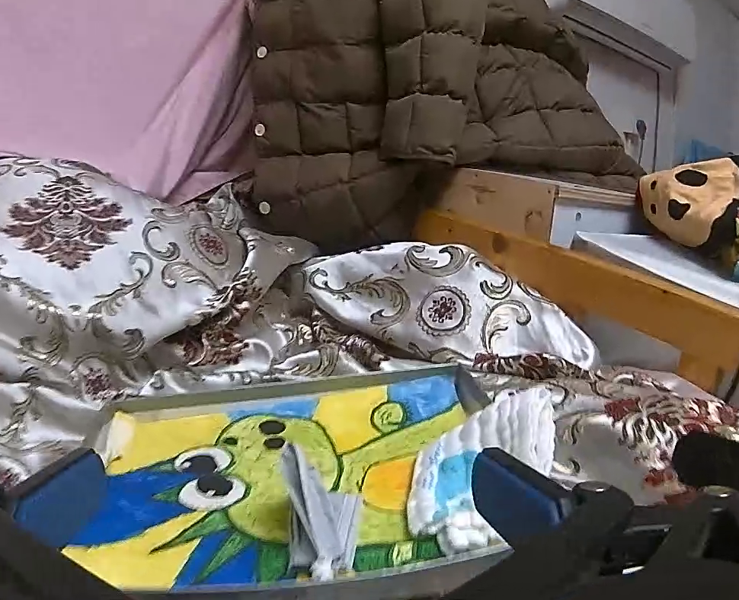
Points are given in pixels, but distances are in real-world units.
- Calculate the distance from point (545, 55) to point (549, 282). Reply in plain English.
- My estimate is 0.532 metres.
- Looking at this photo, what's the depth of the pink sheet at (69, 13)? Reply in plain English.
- The depth is 0.938 metres.
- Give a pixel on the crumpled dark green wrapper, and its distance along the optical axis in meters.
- I can't answer that: there isn't a crumpled dark green wrapper in the photo.
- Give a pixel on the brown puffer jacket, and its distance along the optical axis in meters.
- (389, 43), 0.847 metres
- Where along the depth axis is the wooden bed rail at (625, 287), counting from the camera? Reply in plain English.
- The wooden bed rail at (625, 287) sits about 0.589 metres away.
